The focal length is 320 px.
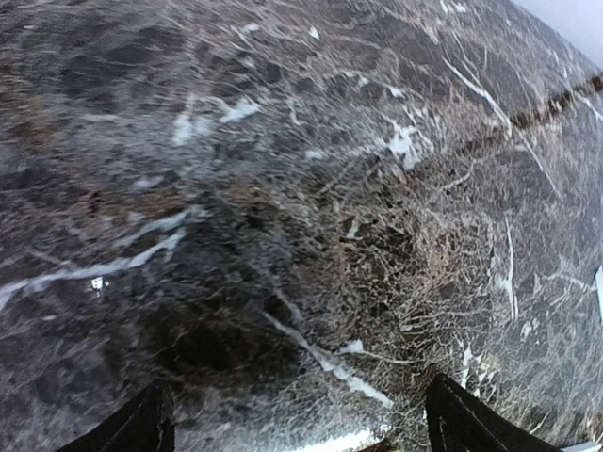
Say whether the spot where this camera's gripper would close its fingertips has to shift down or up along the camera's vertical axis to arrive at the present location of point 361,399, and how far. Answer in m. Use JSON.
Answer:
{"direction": "down", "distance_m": 0.030}

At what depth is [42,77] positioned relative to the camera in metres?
0.118

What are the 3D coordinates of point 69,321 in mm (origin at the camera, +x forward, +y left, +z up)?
(108, 93, -39)

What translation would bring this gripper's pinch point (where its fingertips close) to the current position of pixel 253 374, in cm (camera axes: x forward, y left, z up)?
(3.5, 1.9, -0.9)

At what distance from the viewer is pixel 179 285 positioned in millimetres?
125

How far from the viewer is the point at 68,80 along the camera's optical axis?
122 millimetres

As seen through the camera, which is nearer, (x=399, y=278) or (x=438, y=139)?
(x=399, y=278)

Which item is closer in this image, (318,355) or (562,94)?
(318,355)

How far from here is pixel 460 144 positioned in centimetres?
18.7

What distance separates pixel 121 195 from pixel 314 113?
0.329ft

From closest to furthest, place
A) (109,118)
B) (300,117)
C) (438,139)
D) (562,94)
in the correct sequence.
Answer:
(109,118)
(300,117)
(438,139)
(562,94)

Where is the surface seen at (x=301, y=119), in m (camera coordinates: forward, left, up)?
(0.154, -0.004, 0.054)

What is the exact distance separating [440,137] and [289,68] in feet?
0.329

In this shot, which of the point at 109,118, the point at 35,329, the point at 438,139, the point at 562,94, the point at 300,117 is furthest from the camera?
the point at 562,94

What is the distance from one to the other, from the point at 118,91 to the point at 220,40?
60 mm

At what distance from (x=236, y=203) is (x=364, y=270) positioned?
6.7cm

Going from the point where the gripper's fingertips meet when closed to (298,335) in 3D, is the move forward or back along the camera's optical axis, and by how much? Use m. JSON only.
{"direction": "forward", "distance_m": 0.044}

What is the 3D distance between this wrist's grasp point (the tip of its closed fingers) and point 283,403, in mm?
44

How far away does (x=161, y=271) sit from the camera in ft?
0.407

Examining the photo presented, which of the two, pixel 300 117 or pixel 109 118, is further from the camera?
pixel 300 117

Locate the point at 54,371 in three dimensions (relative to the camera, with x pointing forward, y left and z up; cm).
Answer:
(10.2, 10.2, -6.1)

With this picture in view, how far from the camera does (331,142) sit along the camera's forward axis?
0.515ft

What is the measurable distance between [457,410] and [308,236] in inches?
3.76

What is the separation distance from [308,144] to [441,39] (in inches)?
6.34

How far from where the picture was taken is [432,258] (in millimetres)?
164

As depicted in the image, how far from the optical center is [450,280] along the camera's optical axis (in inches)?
6.53

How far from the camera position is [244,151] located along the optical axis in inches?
5.63
